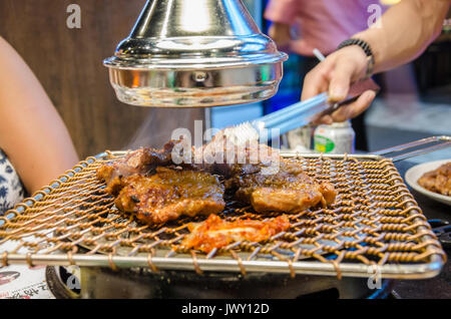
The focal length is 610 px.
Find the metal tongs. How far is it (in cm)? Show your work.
Location: (294, 115)
Edges: (226, 135), (376, 85)
Size in pixels = sqrt((376 - 226)^2 + (135 - 85)^2) = 158 px
Real size ≈ 18.0 cm
Distance = focal length * real size / size in pixels = 610 * 18.0 / 158 = 69.5 cm
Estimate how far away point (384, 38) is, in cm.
86.1
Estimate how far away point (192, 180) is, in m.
0.563
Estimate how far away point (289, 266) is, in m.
0.464
